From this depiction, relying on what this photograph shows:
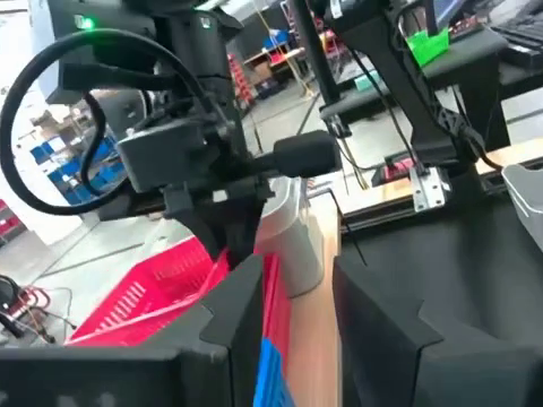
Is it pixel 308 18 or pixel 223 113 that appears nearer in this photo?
pixel 223 113

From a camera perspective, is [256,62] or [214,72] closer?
[214,72]

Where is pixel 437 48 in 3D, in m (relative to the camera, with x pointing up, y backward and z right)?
(0.395, -0.934, 0.421)

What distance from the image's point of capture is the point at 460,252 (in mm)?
530

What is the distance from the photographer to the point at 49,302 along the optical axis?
11.643 feet

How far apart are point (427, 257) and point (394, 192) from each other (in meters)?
0.211

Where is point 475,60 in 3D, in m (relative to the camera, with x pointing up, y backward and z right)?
(0.329, -0.846, 0.469)

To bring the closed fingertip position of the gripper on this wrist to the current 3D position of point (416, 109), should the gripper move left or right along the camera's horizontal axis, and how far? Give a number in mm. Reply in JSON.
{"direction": "right", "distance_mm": 200}

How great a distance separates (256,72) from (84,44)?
17.501ft

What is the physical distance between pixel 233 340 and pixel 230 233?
0.217 metres

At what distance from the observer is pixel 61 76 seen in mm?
213

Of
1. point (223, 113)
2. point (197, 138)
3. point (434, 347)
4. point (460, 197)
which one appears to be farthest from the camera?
point (460, 197)

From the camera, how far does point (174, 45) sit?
0.260 m

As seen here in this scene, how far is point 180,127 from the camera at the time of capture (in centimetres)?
21.2

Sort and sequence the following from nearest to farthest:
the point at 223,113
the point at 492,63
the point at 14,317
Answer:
the point at 223,113 → the point at 492,63 → the point at 14,317

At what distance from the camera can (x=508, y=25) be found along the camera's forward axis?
41.22 inches

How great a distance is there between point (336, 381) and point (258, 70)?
535.8 centimetres

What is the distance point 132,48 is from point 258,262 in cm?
18.7

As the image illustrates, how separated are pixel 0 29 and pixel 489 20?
4.932 meters

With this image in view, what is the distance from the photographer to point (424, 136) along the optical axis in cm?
55.7

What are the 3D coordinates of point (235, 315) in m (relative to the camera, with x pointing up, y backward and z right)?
(-0.021, -0.068, -0.007)

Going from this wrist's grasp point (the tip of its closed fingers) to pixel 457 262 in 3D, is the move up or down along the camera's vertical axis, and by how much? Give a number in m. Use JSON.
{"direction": "down", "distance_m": 0.064}

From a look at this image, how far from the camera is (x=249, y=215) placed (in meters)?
0.275

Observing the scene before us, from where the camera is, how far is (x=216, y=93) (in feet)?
0.864

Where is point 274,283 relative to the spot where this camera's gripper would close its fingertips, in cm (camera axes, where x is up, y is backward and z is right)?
(-5.2, -22.0, -0.6)

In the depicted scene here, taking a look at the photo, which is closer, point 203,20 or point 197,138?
point 197,138

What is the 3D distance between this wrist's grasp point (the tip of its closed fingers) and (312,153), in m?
0.139
